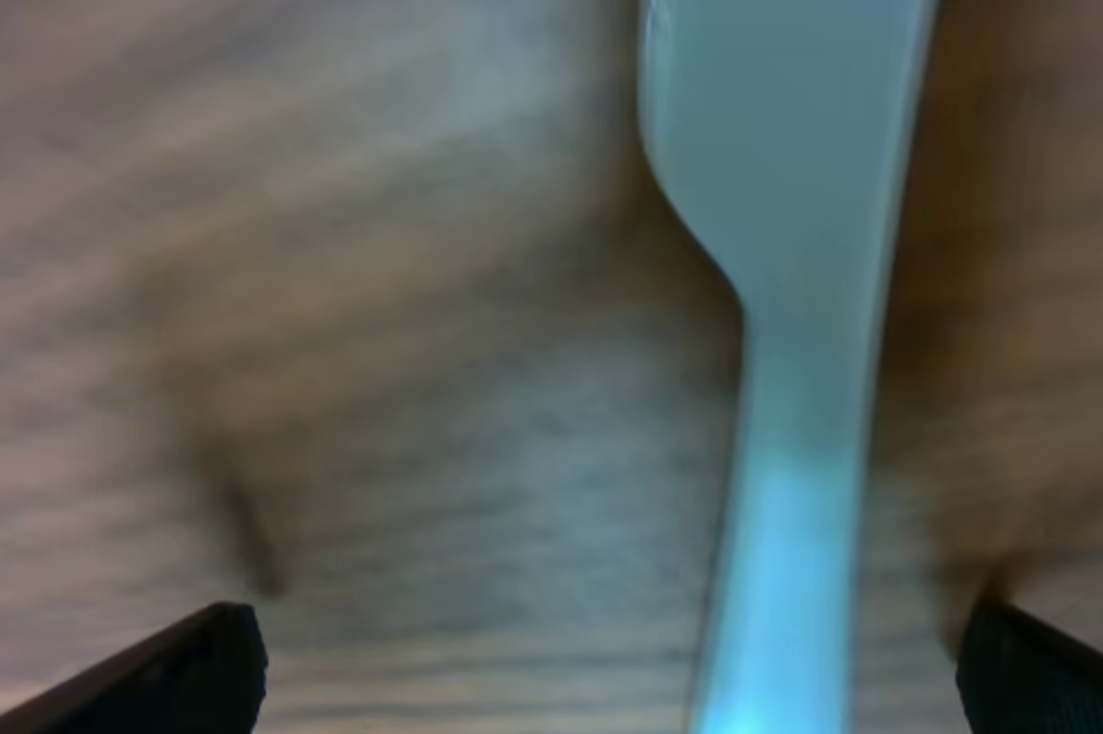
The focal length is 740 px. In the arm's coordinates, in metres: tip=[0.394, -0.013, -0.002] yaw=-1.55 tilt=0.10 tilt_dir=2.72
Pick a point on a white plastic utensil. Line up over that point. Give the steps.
White plastic utensil: at (781, 51)
Spot straight below the gripper: (601, 611)
Offset right in the image ≈ 0.015 m
Offset up in the image ≈ 0.070 m
Image right, in the arm's axes = (cos(yaw), sin(yaw)) = (cos(-1.55), sin(-1.55)) = (0.021, -1.000)
Image up, in the arm's axes = (-sin(yaw), cos(yaw)) = (1.000, 0.021)
Move = offset right · image right + offset up · image up = 0.015 · (0.021, -1.000) + 0.070 · (1.000, 0.021) = (0.070, -0.014) m
New position = tip + move = (0.394, -0.013) + (0.070, -0.014) = (0.464, -0.027) m
Length of the move = √(0.070² + (-0.014)²) = 0.071 m
Lined up already (within 0.02 m)? 0.071 ≥ 0.02, so no
